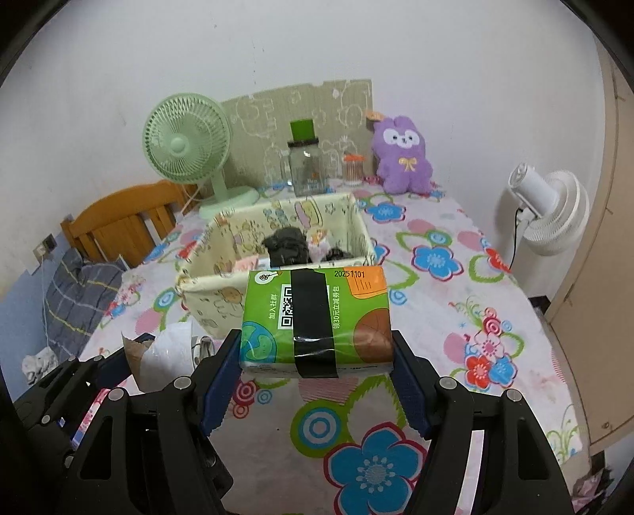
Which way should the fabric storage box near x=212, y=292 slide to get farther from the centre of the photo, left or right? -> left
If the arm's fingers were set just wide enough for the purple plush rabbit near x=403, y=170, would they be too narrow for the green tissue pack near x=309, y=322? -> no
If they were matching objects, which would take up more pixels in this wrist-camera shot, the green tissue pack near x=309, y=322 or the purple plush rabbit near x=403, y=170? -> the green tissue pack
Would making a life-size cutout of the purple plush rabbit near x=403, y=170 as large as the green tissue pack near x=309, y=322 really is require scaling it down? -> yes
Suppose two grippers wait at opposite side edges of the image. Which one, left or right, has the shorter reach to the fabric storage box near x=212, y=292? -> left
